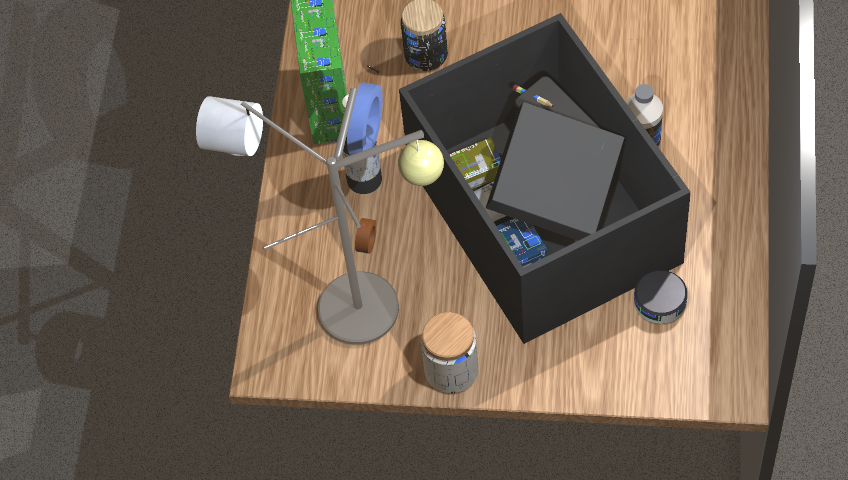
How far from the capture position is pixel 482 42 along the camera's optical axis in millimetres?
3527

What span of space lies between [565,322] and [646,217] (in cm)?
25.2

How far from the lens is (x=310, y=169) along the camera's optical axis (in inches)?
134.37

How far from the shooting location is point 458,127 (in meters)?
3.375

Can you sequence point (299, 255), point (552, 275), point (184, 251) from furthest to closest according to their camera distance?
point (184, 251)
point (299, 255)
point (552, 275)

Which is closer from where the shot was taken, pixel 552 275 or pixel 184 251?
pixel 552 275

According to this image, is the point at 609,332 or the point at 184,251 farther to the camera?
the point at 184,251

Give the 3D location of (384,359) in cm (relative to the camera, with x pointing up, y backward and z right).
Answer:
(-19.2, -321.7, -6.3)

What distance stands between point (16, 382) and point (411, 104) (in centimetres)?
118.3

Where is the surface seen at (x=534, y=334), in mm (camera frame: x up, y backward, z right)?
(-151, -3207, 177)

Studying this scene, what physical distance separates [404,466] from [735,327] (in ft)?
2.772

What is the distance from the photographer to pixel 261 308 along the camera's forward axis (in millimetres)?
3280

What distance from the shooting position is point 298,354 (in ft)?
10.603

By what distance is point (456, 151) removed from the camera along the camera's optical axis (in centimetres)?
341.0

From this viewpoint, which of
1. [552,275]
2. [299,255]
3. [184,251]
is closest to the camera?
[552,275]

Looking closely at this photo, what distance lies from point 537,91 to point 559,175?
18.7 cm

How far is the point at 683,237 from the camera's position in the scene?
3.198m

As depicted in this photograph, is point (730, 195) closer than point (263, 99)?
Yes

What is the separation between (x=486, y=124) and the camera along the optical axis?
341.1cm

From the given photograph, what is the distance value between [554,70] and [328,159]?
63.9 cm

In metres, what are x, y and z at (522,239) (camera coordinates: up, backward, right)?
(0.001, -3.280, 0.161)

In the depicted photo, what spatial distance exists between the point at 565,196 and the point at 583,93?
0.865ft

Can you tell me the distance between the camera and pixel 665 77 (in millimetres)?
3465
